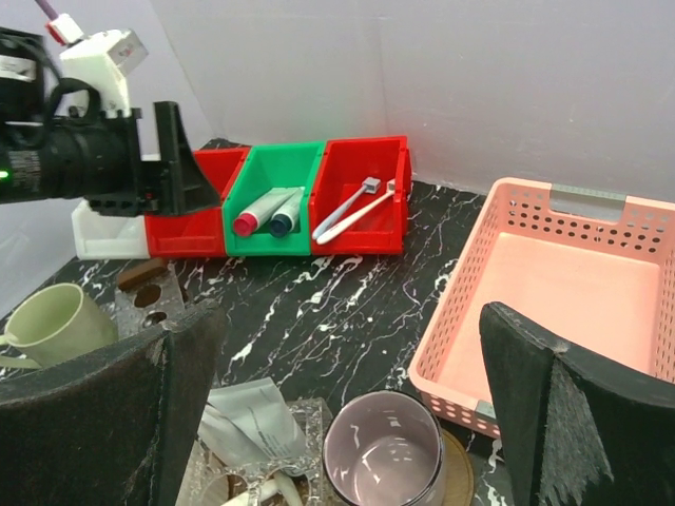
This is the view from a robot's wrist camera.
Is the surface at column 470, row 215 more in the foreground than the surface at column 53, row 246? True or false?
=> true
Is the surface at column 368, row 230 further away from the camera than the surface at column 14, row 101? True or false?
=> true
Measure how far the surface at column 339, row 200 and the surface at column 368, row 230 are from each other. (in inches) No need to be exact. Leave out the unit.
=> 3
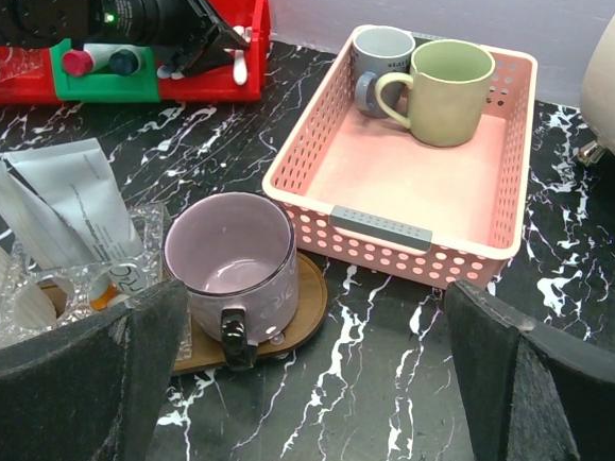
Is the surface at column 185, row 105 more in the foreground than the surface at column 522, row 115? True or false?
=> false
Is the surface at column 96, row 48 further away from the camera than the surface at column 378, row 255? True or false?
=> true
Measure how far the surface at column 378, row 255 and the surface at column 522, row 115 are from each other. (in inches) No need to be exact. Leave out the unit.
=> 9
